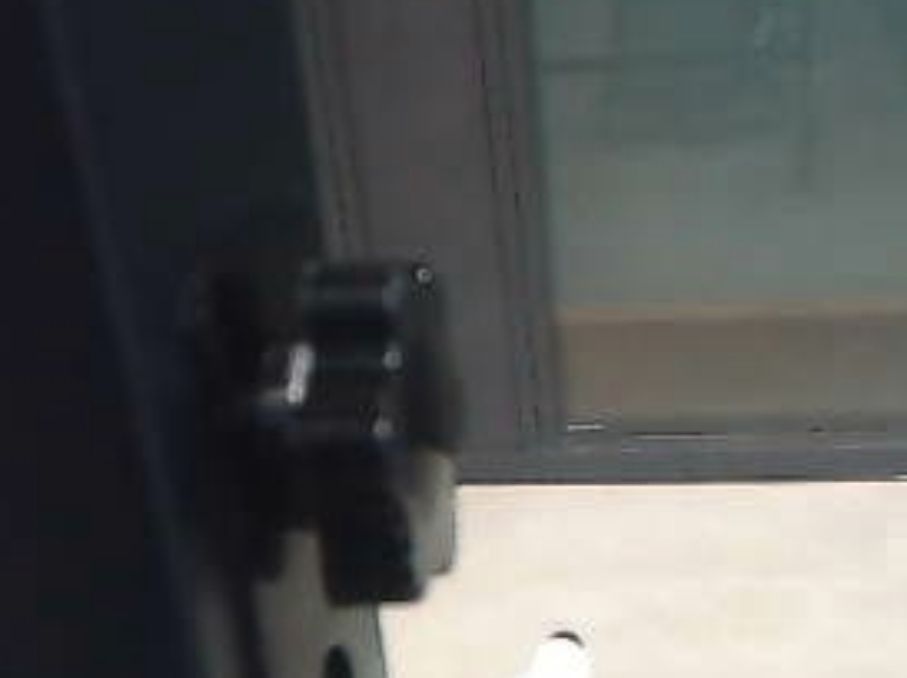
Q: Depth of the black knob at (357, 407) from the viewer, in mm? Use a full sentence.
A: In this image, the depth of the black knob at (357, 407) is roughly 90 mm.
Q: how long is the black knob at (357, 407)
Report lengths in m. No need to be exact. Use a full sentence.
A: The longest measurement of the black knob at (357, 407) is around 0.02 m.
